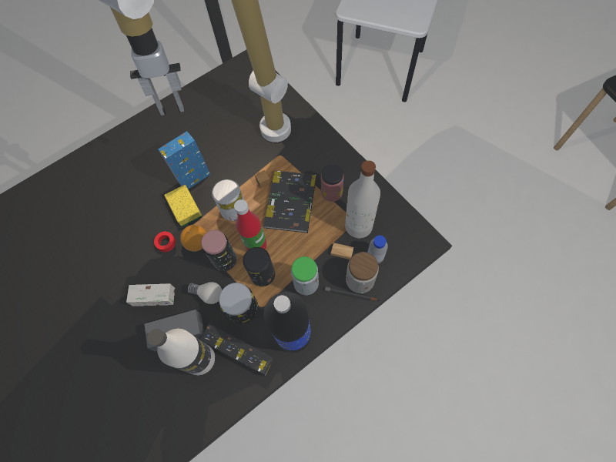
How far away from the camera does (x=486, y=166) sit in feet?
7.171

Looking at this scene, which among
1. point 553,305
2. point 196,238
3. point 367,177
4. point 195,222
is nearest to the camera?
point 367,177

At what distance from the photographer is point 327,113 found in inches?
92.86

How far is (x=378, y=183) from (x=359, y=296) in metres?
0.341

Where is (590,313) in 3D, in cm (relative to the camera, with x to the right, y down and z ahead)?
(122.2, 35.4, 187.1)

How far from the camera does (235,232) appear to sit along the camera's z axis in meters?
1.200

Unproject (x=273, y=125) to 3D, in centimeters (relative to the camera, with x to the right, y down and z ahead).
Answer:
(-10.1, -30.9, 127.3)

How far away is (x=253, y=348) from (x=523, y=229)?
154.9cm

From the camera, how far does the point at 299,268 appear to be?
1018 mm

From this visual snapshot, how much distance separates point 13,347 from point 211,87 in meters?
0.933

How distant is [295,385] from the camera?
1798 mm

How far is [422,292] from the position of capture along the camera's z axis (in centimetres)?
193.7

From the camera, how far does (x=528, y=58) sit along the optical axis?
2.460 meters

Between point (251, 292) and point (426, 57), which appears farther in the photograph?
point (426, 57)

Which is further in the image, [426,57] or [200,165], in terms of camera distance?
[426,57]

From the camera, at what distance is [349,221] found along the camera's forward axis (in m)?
1.113

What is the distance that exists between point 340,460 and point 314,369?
35.0 cm
